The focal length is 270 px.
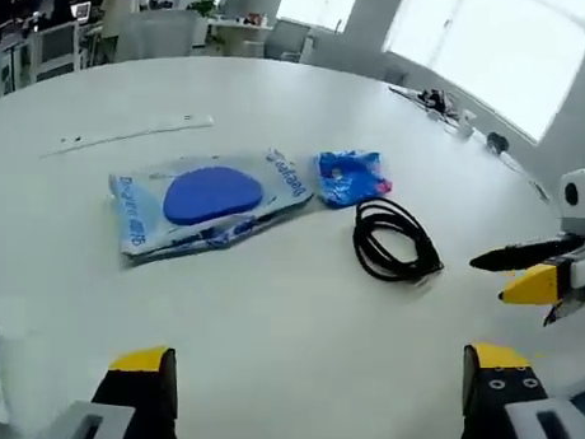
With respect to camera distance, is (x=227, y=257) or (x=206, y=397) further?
(x=227, y=257)

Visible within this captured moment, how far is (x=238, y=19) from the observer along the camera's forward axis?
2776 millimetres

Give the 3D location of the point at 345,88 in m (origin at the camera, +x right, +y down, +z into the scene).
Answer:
(0.176, -0.467, 0.858)

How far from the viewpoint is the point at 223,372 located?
163 millimetres

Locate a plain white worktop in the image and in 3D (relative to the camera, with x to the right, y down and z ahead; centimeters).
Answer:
(286, 351), at (-0.6, 10.0, 18.6)

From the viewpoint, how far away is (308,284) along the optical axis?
23.8cm

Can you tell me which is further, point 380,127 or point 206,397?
point 380,127

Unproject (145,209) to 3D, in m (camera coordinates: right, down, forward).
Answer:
(-0.146, -0.011, 0.237)

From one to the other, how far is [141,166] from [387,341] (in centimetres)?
34.2

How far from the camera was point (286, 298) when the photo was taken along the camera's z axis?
222 mm

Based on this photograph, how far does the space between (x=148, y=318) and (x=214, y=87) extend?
555 millimetres

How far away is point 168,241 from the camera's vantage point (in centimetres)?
22.1

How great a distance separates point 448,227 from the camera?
0.369 meters

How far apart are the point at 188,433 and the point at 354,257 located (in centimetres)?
22.6

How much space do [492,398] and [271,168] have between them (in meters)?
0.306

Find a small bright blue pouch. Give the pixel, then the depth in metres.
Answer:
(350,176), 0.372 metres

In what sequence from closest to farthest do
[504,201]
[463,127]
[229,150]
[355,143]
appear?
[229,150], [355,143], [504,201], [463,127]

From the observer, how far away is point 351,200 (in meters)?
0.340

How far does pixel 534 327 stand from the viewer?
0.248 m

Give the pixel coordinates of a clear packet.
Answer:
(209,200)
